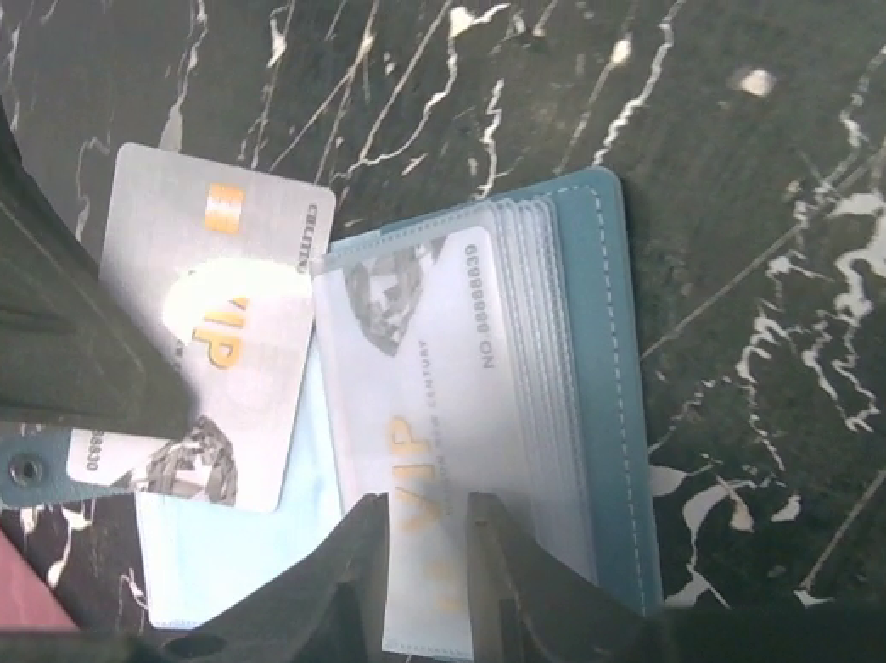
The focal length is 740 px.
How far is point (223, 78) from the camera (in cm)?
20.5
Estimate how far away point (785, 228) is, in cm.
12.7
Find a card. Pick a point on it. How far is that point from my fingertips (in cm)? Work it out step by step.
Where the fingertips would meet: at (398, 502), depth ≈ 14.9 cm
Card: at (218, 229), depth ≈ 17.9 cm
Forward = object depth − fingertip depth = 17.9 − 14.9 = 3.0 cm
Right of the fingertips ≈ -4.6 cm
Down from the fingertips ≈ -6.3 cm
Straight-line distance = √(forward² + right² + down²) = √(3.0² + (-4.6)² + (-6.3)²) = 8.4 cm
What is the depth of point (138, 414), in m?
0.18
